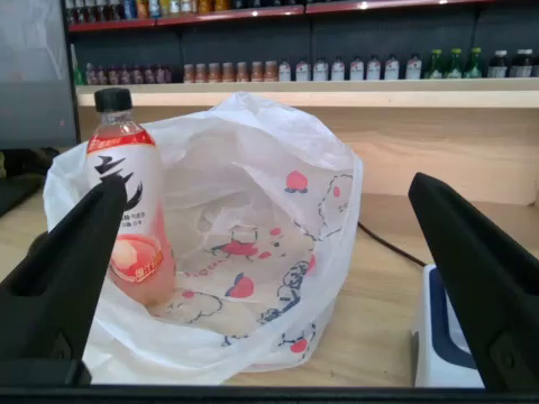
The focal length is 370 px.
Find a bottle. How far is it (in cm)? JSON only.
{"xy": [124, 155], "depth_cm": 30.0}
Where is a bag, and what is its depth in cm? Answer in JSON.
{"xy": [263, 173], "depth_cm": 42.3}
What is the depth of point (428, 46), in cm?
170.6
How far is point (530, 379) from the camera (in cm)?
6.9
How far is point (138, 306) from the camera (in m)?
0.329
